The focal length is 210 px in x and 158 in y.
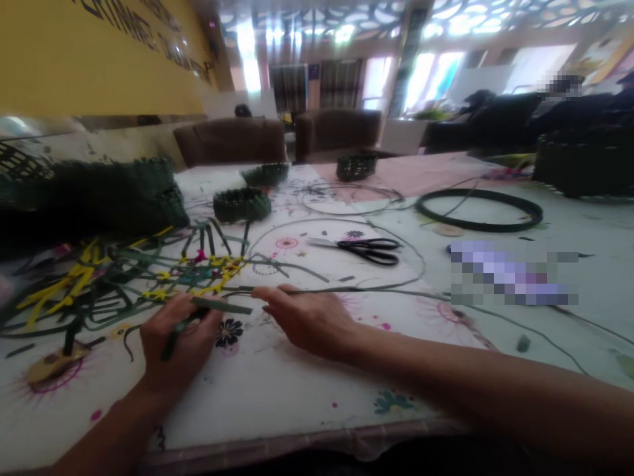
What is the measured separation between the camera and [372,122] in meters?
1.584

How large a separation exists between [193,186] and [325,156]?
1.059 meters

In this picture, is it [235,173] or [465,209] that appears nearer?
[465,209]

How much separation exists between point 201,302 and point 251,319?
145mm

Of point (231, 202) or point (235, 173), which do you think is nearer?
point (231, 202)

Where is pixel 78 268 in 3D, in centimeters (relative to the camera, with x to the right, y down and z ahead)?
(-48.5, 8.3, 34.9)

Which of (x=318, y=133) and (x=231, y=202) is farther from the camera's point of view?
(x=318, y=133)

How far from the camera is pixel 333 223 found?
555mm

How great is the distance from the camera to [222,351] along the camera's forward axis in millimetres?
251

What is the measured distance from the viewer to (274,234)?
0.511 m

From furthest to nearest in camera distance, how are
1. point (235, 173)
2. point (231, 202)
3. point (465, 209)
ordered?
point (235, 173), point (465, 209), point (231, 202)

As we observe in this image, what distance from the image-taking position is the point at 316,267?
0.399 metres

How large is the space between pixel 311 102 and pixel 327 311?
578.2cm

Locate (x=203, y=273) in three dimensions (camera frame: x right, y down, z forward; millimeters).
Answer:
(-192, 80, 320)

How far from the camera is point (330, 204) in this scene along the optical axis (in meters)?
0.657

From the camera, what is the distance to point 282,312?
0.202m

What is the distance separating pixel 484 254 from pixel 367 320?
0.281m

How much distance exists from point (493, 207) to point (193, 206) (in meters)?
0.912

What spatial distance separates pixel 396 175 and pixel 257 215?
670 millimetres

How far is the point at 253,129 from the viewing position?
1328mm

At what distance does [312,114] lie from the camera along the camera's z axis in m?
1.433

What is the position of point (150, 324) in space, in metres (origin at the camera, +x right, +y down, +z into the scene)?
(-0.168, 0.117, 0.182)

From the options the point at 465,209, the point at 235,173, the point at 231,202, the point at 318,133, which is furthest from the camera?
the point at 318,133
